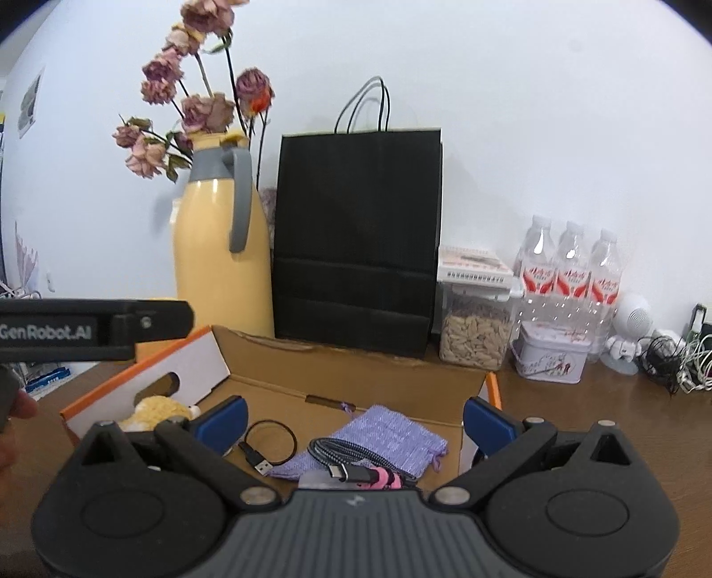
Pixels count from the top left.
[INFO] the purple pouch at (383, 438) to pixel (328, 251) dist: 29cm
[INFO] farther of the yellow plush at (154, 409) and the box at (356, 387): the box
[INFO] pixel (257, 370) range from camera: 38cm
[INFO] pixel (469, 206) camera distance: 50cm
